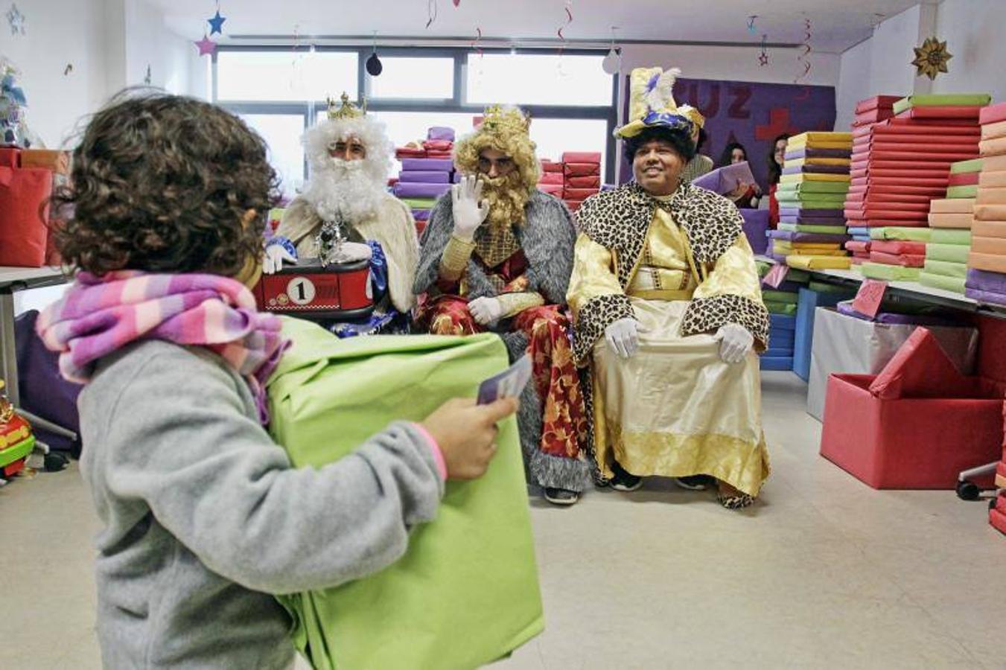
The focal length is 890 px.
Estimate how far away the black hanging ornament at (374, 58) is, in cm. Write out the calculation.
Endpoints: (372, 35), (379, 75)
True span ≈ 34.4 cm
Span in pixels = √((379 − 372)² + (75 − 35)²) = 41 px
Depth = focal length × true span ÷ span in pixels = 890 × 34.4 ÷ 41 = 746.7 cm
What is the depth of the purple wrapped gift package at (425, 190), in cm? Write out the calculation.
Endpoints: (393, 189), (446, 191)
True span ≈ 33.6 cm
Span in pixels = √((446 − 393)² + (191 − 189)²) = 53 px
Depth = focal length × true span ÷ span in pixels = 890 × 33.6 ÷ 53 = 564.2 cm
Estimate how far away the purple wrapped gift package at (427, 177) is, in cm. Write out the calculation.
Endpoints: (398, 177), (450, 177)
True span ≈ 33.2 cm
Span in pixels = 450 − 398 = 52 px
Depth = focal length × true span ÷ span in pixels = 890 × 33.2 ÷ 52 = 568.2 cm
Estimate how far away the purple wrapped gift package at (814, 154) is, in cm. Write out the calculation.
Endpoints: (784, 154), (851, 152)
True span ≈ 34.8 cm
Span in pixels = √((851 − 784)² + (154 − 152)²) = 67 px
Depth = focal length × true span ÷ span in pixels = 890 × 34.8 ÷ 67 = 462.3 cm
